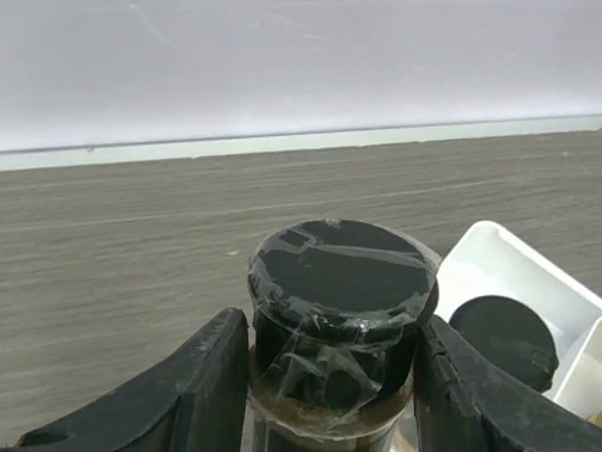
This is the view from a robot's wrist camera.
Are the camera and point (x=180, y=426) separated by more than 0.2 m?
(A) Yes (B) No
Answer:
(B) No
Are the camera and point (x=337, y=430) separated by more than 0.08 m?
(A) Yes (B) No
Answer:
(A) Yes
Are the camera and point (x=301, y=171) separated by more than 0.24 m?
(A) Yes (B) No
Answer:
(A) Yes
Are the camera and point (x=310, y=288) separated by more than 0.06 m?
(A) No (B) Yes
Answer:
(B) Yes
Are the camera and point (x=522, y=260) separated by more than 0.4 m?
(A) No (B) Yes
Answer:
(A) No
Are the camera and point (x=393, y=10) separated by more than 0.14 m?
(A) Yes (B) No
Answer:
(A) Yes
